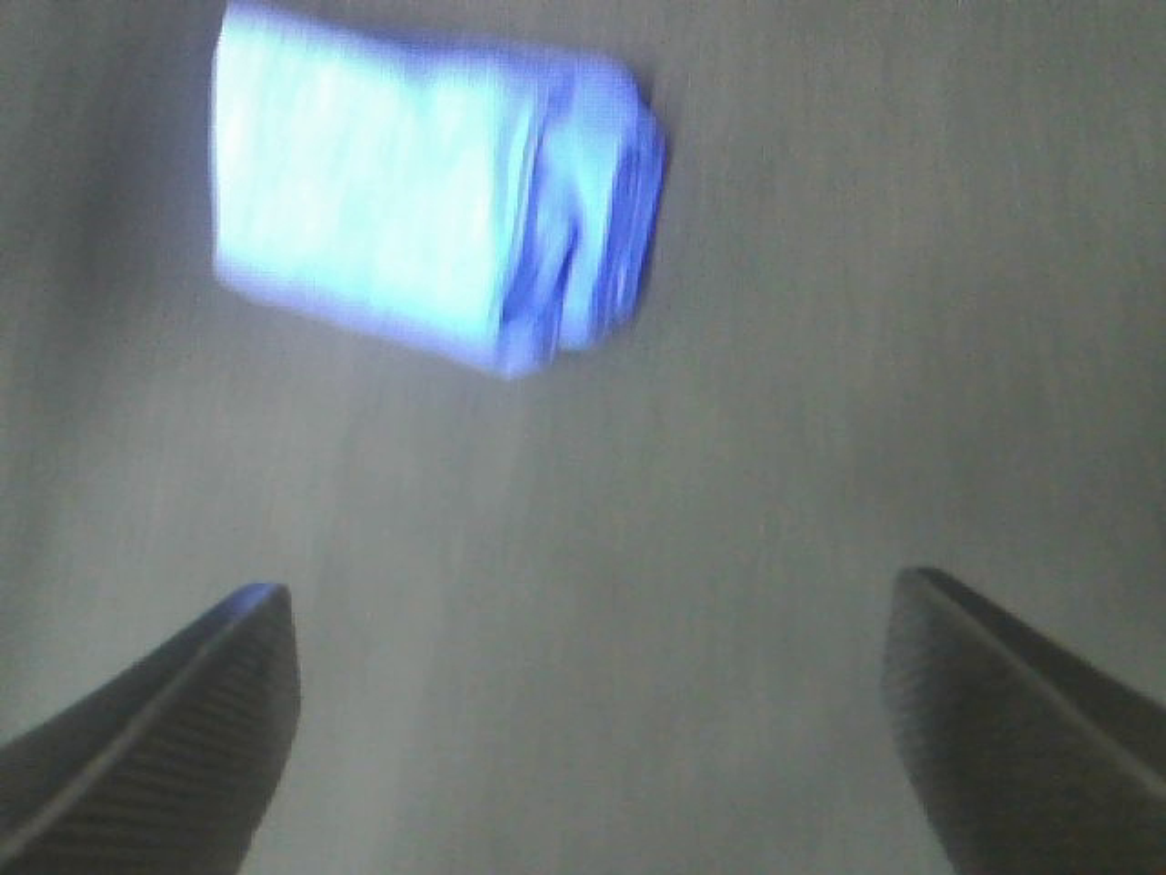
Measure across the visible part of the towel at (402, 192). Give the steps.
True span ≈ 18.7 cm
Edge pixels: (209, 162), (652, 232)
Span in pixels = √((652 − 209)² + (232 − 162)²) = 448 px
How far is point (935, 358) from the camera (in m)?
0.322
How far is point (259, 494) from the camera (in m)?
0.421
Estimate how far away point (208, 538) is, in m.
0.432
